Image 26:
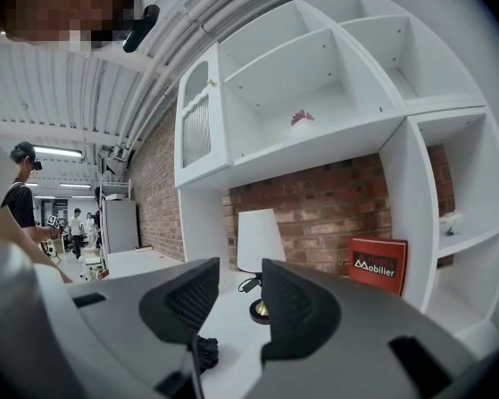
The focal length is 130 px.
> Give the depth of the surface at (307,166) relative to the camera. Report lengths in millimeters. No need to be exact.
450
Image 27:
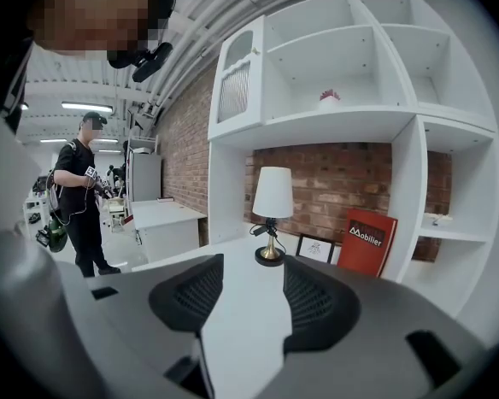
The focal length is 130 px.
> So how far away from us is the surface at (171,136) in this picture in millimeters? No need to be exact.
1876
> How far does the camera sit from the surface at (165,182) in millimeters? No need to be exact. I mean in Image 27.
2146
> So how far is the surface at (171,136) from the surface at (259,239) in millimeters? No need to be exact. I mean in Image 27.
2238
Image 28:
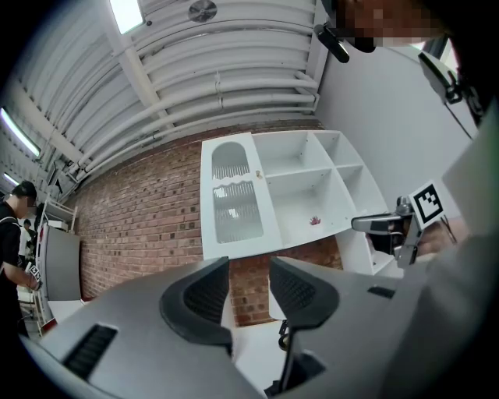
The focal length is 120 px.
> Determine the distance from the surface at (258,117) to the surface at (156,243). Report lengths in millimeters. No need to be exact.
1593
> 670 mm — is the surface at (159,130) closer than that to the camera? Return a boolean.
false
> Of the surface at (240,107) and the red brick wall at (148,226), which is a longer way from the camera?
surface at (240,107)
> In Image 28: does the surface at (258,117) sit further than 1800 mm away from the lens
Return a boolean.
false
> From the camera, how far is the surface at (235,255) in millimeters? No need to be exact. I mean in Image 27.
549
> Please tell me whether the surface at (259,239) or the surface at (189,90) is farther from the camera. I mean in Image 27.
surface at (189,90)
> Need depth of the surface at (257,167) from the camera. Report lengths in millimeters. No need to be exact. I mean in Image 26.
395
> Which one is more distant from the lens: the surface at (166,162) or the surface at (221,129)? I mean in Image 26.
surface at (166,162)
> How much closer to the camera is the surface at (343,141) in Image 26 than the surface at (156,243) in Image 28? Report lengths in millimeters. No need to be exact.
477
